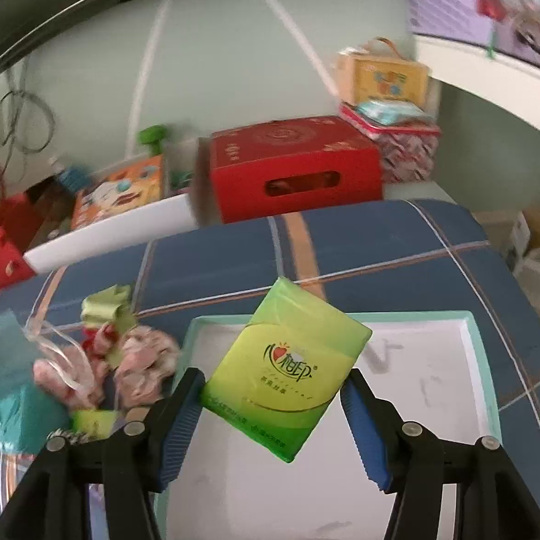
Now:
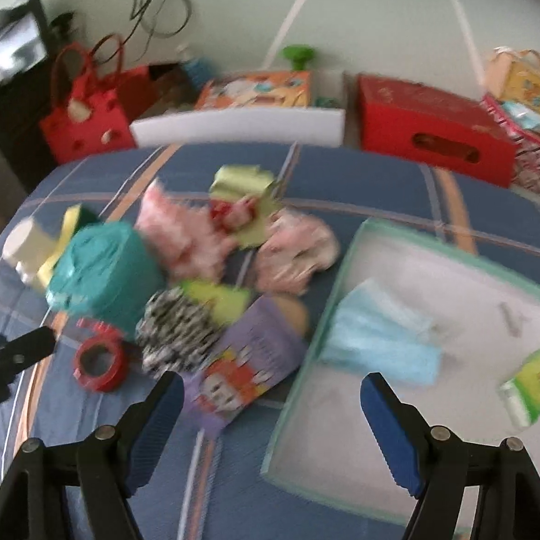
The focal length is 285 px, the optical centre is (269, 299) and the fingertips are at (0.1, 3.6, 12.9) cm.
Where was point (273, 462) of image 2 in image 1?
[171, 536]
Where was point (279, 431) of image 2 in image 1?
[163, 514]
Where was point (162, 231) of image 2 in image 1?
[48, 377]
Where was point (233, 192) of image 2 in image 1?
[96, 320]
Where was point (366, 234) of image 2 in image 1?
[199, 330]
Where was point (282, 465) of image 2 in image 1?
[179, 538]
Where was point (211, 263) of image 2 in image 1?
[87, 394]
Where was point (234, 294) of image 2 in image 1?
[109, 415]
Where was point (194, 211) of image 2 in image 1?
[71, 347]
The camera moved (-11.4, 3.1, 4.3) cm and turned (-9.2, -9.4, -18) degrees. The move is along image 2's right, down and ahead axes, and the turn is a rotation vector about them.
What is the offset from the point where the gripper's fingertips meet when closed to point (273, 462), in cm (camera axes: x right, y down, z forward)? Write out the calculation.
Match in image 1: (171, 536)
Lens distortion: too large to triangulate
Depth by eye ≈ 17.8 cm
Right of the camera ≈ 0.3 cm
Down from the camera ≈ 11.6 cm
Offset = (right, down, depth) - fingertips = (0.3, 11.6, 17.8) - (0.1, 3.6, 12.9) = (0.2, 8.0, 4.9) cm
If I closed now, would that point be between the fingertips? no
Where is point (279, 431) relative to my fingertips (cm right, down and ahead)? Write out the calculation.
Match in image 1: (163, 514)
Lens distortion: too large to triangulate
Depth by eye ≈ 17.2 cm
Right of the camera ≈ 0.7 cm
Down from the camera ≈ 8.7 cm
Offset = (right, down, depth) - fingertips = (0.7, 8.7, 17.2) - (0.1, 3.6, 12.9) = (0.6, 5.1, 4.3) cm
If I closed now, would that point be between the fingertips? no
